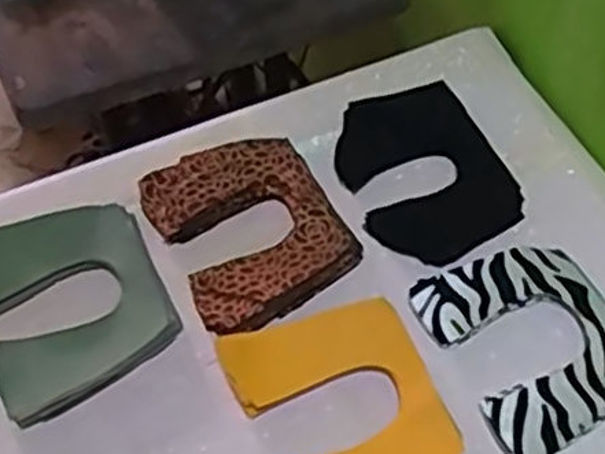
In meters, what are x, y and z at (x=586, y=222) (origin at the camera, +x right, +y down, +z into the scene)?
(0.230, -0.003, 0.734)

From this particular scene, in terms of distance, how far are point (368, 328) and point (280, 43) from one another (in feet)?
1.149

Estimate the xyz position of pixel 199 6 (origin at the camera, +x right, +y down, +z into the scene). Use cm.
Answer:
(-9.7, -20.9, 87.3)

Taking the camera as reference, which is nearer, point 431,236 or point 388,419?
point 388,419

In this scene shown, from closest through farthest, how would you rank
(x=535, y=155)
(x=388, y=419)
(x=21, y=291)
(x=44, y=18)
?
(x=388, y=419) → (x=21, y=291) → (x=535, y=155) → (x=44, y=18)

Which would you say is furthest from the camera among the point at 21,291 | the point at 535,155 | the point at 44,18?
the point at 44,18

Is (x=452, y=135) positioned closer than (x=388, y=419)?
No

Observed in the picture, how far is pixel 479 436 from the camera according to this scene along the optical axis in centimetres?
61.4

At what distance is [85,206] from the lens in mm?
716

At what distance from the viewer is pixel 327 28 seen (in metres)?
0.931

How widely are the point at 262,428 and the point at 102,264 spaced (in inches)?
7.20

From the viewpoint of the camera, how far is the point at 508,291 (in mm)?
674

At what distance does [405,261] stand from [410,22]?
0.319m

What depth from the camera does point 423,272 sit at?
70.0 centimetres

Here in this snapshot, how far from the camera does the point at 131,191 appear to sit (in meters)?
0.740

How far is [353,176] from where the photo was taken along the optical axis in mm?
760

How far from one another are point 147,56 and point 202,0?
0.269 ft

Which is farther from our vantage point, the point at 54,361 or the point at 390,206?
the point at 390,206

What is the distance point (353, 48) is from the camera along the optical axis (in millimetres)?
920

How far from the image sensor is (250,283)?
2.242 feet

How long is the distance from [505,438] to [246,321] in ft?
0.656

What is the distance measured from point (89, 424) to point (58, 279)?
11.9 centimetres

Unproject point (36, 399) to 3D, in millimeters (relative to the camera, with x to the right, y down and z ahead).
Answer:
(-182, 118, 637)
